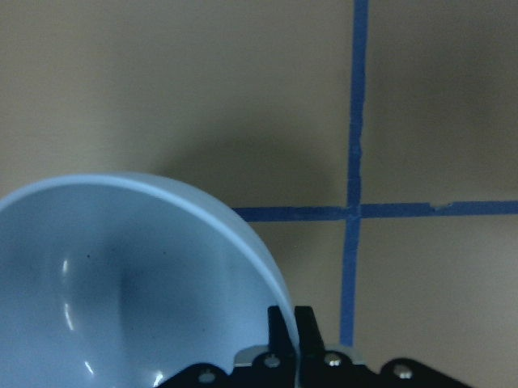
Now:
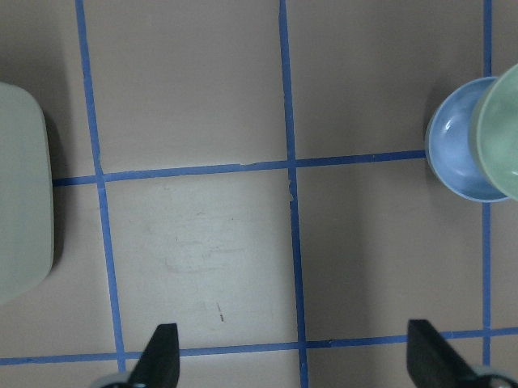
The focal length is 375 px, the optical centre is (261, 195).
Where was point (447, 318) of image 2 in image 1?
out of view
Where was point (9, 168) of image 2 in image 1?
out of view
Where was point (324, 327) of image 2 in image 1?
out of view
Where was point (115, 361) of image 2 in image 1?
out of view
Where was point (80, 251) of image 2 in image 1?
out of view
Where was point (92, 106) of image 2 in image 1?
out of view
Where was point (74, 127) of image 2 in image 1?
out of view
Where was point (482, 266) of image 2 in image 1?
out of view
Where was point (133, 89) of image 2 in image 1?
out of view
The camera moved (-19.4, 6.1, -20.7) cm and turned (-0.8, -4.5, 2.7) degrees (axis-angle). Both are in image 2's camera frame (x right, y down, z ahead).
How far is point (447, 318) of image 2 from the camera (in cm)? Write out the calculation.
In image 1: out of view, so can't triangulate
Estimated depth ~ 48.6 cm
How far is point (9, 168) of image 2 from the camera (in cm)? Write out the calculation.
In image 1: out of view, so can't triangulate
Estimated depth ~ 38.8 cm
